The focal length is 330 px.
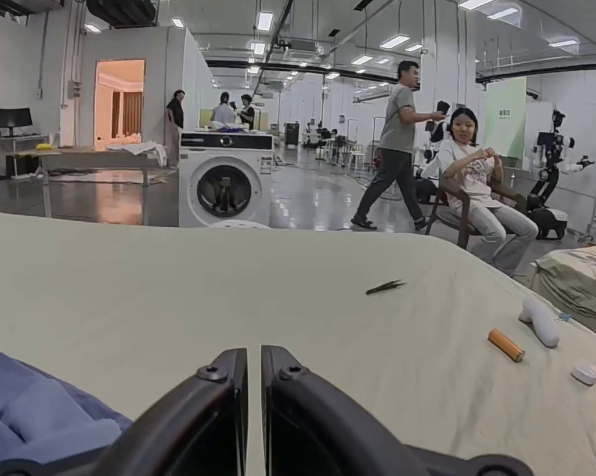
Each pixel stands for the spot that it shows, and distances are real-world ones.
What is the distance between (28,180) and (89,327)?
19.308 ft

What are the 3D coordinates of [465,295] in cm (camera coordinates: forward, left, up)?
(65.4, -36.2, -12.9)

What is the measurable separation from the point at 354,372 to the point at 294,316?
0.15m

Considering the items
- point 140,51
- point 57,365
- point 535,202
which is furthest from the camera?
point 140,51

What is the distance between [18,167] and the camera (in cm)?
429.2

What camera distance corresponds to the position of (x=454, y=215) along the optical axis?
2.04 m

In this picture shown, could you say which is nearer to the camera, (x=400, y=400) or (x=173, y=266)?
(x=400, y=400)

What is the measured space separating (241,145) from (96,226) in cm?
126.7

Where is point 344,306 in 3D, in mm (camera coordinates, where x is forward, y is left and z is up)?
(588, -85, -124)

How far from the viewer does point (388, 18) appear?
708.8 centimetres

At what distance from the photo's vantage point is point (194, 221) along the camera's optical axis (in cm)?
204.5

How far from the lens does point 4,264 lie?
0.53 m

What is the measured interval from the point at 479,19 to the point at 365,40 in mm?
3735

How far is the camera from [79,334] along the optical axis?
0.40m

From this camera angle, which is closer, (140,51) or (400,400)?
(400,400)

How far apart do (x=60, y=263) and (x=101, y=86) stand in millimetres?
7212

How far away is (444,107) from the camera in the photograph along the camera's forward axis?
448.6 cm

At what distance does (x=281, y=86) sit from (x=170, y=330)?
7.79 m

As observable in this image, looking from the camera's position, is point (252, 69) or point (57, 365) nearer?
point (57, 365)

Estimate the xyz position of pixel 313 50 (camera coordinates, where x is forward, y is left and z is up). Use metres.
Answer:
(7.190, -0.463, 4.557)

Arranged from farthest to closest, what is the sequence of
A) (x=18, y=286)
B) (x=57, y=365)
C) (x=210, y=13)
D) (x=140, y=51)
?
(x=210, y=13), (x=140, y=51), (x=18, y=286), (x=57, y=365)

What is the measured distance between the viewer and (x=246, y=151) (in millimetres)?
1989

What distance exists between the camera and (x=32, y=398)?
26.0cm
